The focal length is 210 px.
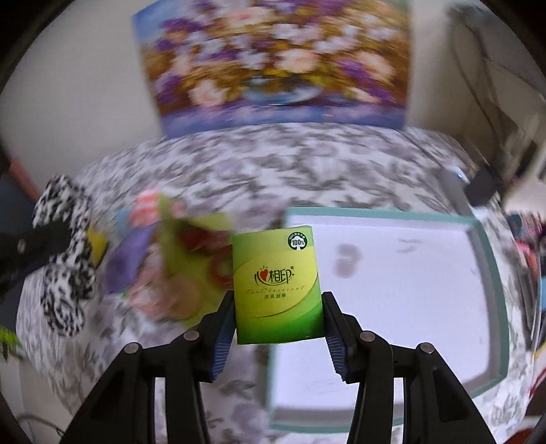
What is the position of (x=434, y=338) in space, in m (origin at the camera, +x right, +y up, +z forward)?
(0.176, -0.109, 0.165)

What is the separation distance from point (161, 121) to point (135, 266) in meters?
0.435

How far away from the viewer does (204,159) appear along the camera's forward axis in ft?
1.220

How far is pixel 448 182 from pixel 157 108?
0.654 m

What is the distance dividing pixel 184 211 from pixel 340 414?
0.337 metres

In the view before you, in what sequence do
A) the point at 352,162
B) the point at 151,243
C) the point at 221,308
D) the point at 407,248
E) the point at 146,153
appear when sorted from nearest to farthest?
the point at 221,308
the point at 151,243
the point at 407,248
the point at 352,162
the point at 146,153

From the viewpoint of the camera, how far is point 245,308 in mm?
104

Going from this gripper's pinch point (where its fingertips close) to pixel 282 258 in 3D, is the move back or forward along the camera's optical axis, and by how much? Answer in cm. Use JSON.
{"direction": "back", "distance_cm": 1.9}

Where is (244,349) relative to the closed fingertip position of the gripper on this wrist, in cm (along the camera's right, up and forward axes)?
(-3.5, -7.6, 6.5)

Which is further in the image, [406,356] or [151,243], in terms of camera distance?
[151,243]

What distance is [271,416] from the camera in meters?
0.140

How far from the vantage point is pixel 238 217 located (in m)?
0.283

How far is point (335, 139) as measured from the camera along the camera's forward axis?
0.358 meters

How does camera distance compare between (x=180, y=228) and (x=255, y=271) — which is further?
(x=180, y=228)

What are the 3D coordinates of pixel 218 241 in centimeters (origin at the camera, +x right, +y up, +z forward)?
(-7.0, -0.2, 24.8)

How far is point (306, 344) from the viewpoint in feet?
0.619

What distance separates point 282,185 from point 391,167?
0.634 ft

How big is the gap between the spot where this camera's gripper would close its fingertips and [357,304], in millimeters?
115

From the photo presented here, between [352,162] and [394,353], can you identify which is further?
[352,162]

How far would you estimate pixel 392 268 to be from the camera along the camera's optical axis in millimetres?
216

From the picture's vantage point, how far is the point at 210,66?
12.32 inches

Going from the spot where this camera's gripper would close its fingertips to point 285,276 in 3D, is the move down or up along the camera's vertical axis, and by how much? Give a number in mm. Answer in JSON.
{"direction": "up", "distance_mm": 18}

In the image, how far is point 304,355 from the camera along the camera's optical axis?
183 millimetres

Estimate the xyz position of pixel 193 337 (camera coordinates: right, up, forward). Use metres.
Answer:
(-0.034, -0.040, 0.075)

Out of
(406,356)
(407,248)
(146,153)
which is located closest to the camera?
(406,356)

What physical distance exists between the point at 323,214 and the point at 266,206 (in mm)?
84

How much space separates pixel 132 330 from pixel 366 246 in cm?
31.9
